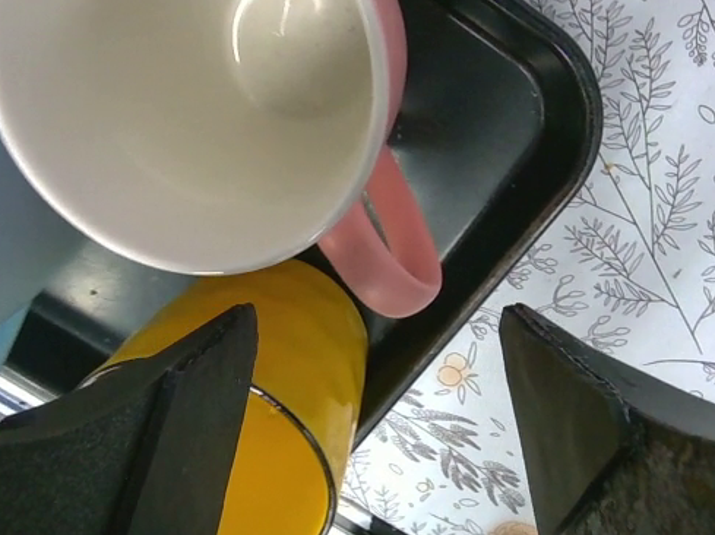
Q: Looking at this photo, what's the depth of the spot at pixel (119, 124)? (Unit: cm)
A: 13.5 cm
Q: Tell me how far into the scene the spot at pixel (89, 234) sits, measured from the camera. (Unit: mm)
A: 125 mm
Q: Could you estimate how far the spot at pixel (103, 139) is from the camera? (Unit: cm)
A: 13.1 cm
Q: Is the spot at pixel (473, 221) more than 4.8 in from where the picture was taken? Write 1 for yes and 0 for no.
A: 1
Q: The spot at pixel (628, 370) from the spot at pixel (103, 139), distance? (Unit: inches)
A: 4.7 in
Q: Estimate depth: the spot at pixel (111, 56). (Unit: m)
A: 0.133 m
